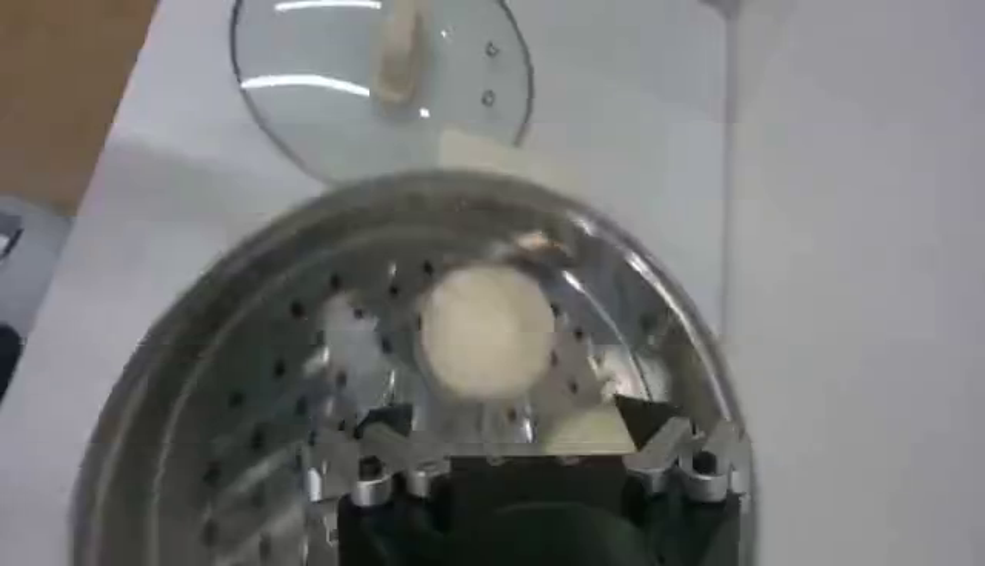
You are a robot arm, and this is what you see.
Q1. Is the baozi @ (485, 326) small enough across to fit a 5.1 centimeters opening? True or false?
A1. False.

